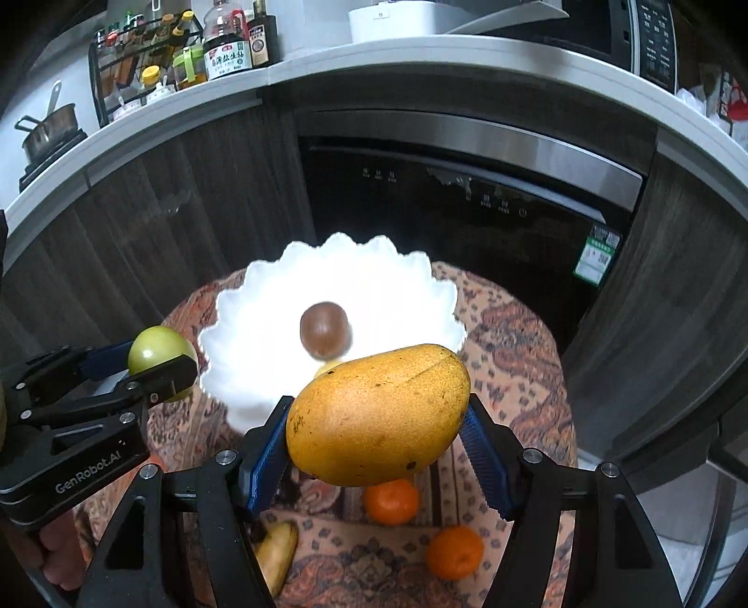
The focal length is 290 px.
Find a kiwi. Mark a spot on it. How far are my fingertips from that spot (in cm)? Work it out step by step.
Where the fingertips would meet: pixel (379, 401), depth ≈ 12.9 cm
Kiwi: pixel (324, 329), depth ≈ 30.3 cm
Forward = object depth - fingertip depth = 30.3 - 12.9 = 17.4 cm
Right of the fingertips ≈ -5.7 cm
Down from the fingertips ≈ -2.8 cm
Total distance = √(forward² + right² + down²) = √(17.4² + (-5.7)² + (-2.8)²) = 18.5 cm
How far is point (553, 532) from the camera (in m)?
0.04
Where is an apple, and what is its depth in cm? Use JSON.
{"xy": [156, 352], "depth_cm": 12.8}
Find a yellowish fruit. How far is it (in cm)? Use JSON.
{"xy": [276, 556], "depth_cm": 17.2}
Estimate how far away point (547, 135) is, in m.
0.25
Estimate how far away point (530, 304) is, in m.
0.43
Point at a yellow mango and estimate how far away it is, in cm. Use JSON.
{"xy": [378, 413], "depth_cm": 8.9}
